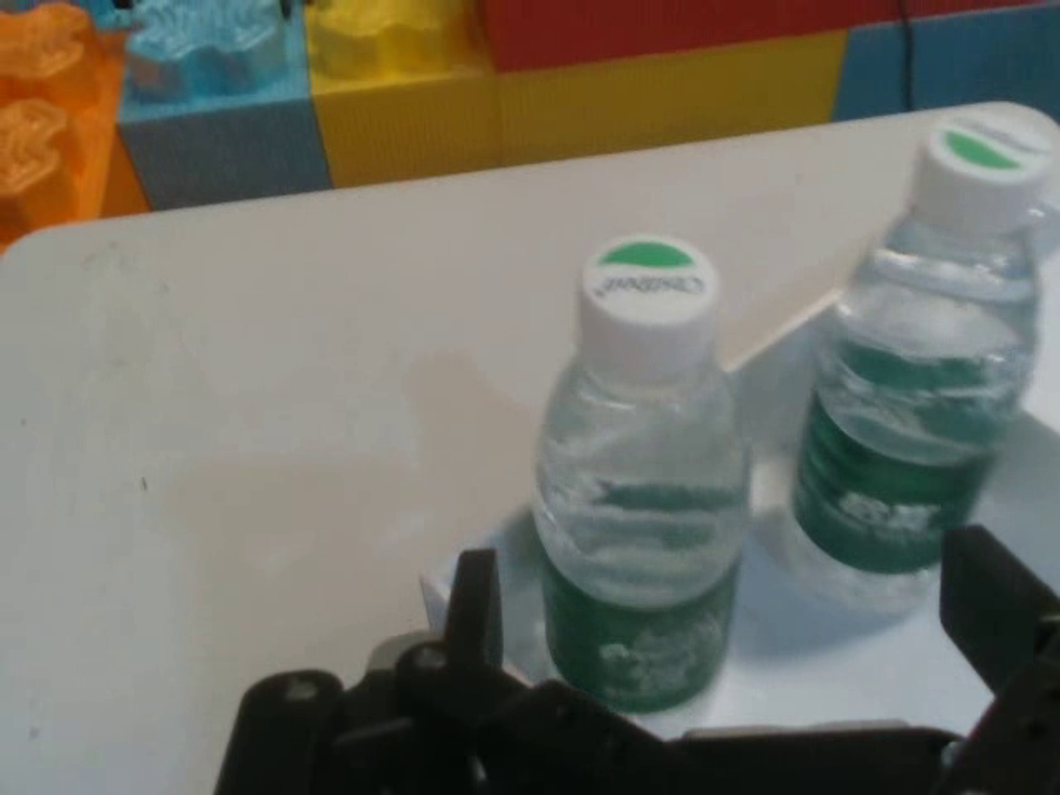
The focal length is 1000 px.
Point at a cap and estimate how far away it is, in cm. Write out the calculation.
Location: (650, 289)
Edges: (649, 236), (649, 385)
Size in pixels = 385 - 236 = 149 px
Actual size ≈ 3.5 cm
Depth = focal length × actual size / size in pixels = 1000 × 3.5 / 149 = 23.5 cm
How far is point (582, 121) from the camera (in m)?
0.86
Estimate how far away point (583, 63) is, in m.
0.82
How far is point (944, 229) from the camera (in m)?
0.27
